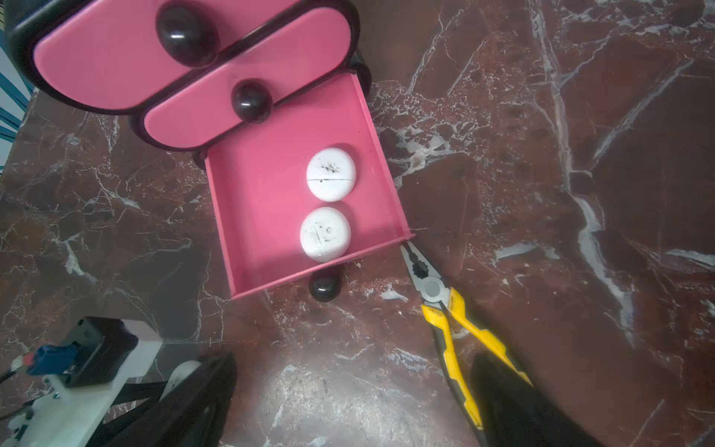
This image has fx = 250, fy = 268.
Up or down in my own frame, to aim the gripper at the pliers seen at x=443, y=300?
Down.

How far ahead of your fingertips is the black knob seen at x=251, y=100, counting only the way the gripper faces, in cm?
14.2cm.

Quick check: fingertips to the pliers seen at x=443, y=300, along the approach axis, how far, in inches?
4.0in.

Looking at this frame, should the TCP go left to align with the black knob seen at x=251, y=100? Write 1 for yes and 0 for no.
1

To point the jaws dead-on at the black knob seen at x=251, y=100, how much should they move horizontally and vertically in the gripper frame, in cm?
Left 7.6cm; up 7.9cm.

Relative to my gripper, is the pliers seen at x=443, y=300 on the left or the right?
Right.

